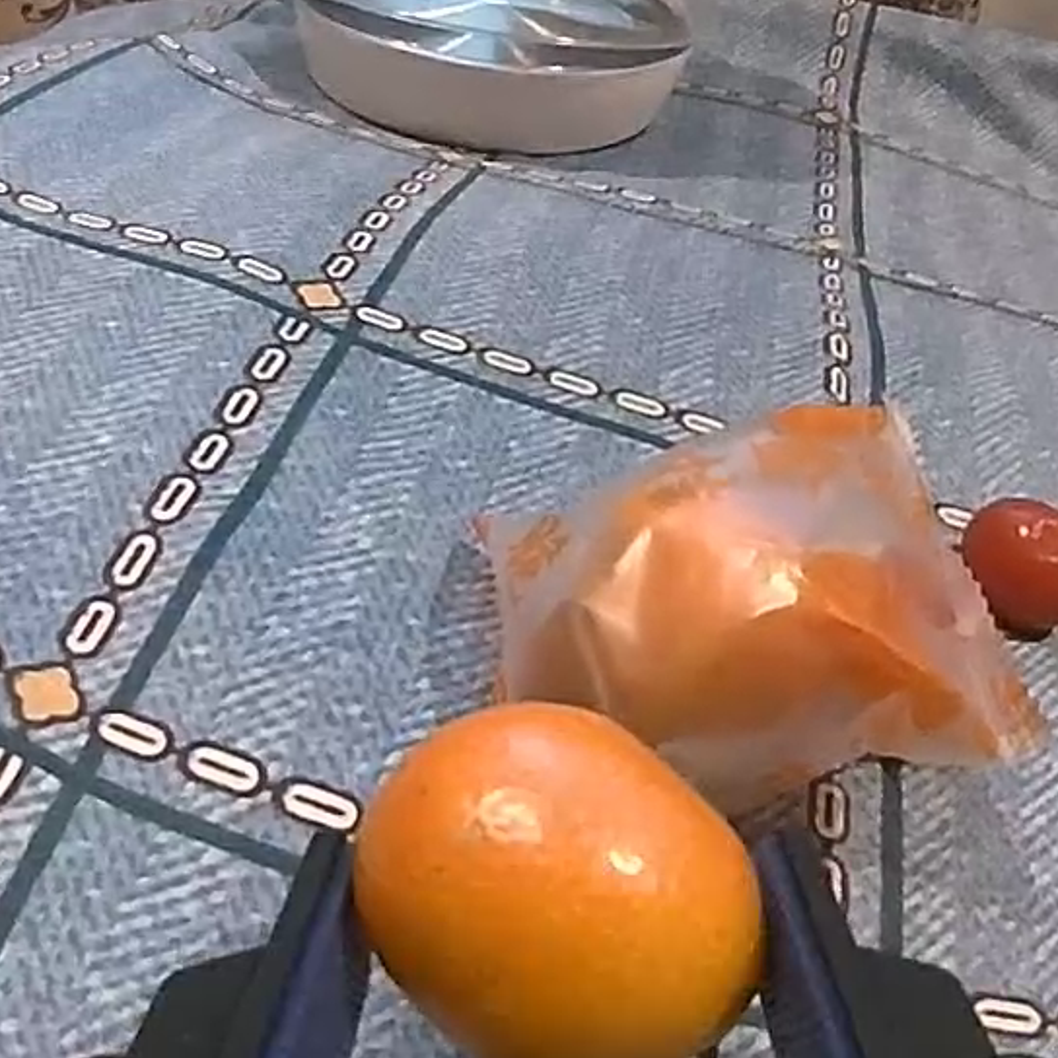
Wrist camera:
Sweeping the red fruit at (1020,559) closer to the large orange at (555,899): fingers go on which side of the red fruit at (1020,559), left or right, in the camera view?

right

If only the left half of the picture were blacked out, would the red fruit at (1020,559) be mostly blacked out too?

no

If pixel size alone were used to judge real size, would that method overestimate or underestimate the red fruit at (1020,559) relative to the large orange at (555,899)?

underestimate

